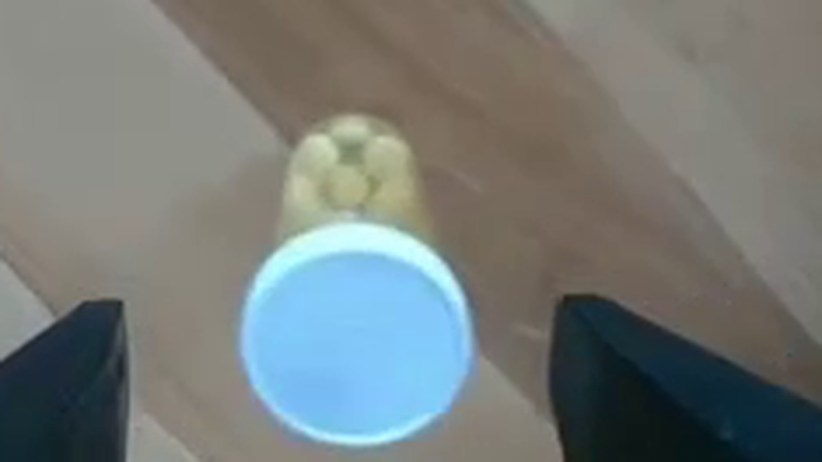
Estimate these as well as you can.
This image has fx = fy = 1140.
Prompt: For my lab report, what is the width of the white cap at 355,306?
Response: My estimate is 2.6 cm.

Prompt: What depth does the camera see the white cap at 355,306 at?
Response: Maybe 13.0 cm.

